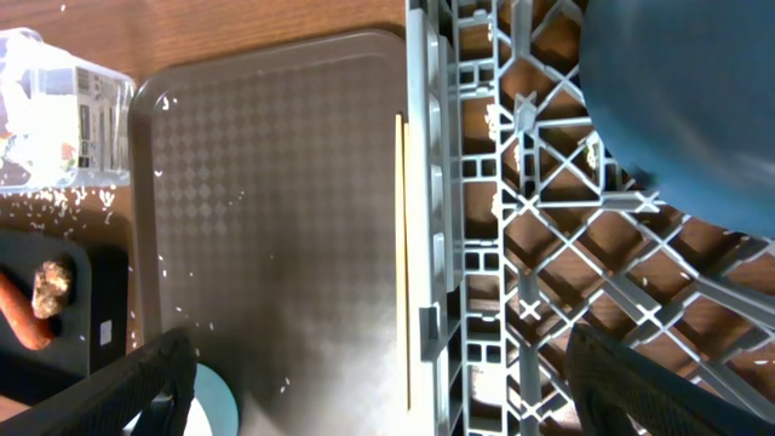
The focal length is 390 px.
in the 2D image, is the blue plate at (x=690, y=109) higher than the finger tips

yes

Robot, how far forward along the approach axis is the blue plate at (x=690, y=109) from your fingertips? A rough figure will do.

4 in

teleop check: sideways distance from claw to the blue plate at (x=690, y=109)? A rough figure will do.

5 in to the right

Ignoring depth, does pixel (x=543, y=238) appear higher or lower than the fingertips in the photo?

higher

